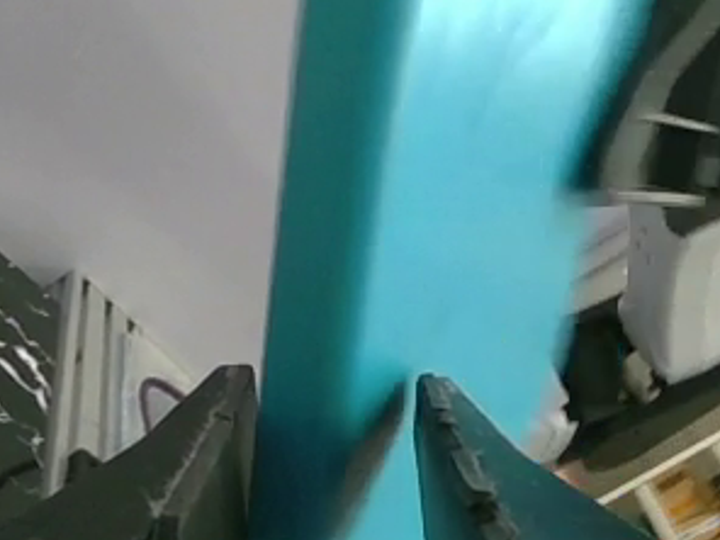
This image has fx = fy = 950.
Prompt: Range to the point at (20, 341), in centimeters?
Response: It's about 69.3 cm away.

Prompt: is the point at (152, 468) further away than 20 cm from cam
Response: No.

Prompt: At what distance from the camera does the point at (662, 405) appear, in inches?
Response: About 23.6 in.

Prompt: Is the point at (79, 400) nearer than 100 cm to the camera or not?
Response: Yes.

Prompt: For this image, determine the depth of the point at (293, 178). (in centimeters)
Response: Close to 12.0 cm.

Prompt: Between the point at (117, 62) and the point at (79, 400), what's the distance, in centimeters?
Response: That's roughly 26.1 cm.

